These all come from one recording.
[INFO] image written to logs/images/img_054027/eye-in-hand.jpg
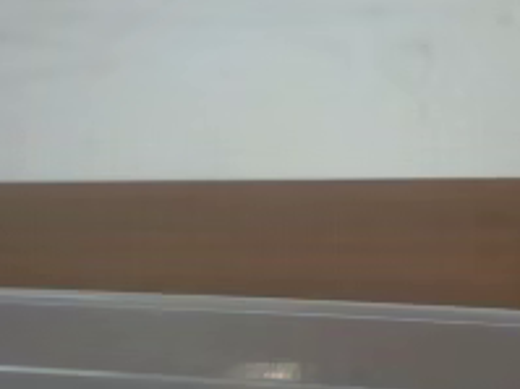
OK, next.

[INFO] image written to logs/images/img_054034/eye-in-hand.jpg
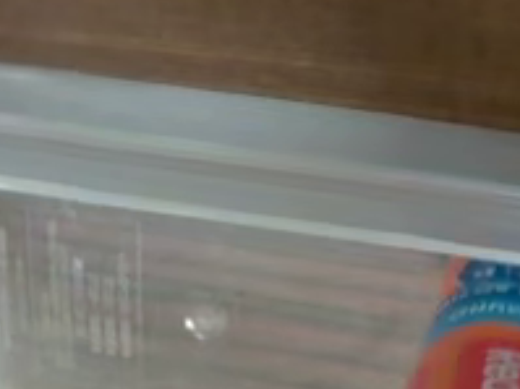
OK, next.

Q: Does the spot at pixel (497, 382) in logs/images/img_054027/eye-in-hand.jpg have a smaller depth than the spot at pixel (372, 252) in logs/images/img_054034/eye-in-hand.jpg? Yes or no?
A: No
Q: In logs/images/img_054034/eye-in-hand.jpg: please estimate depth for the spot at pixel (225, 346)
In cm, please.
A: Approximately 22.5 cm
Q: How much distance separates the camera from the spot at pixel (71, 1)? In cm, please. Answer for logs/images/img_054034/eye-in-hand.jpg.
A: Approximately 21.2 cm
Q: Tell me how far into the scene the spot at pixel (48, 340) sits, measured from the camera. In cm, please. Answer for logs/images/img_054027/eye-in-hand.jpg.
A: Approximately 33.0 cm
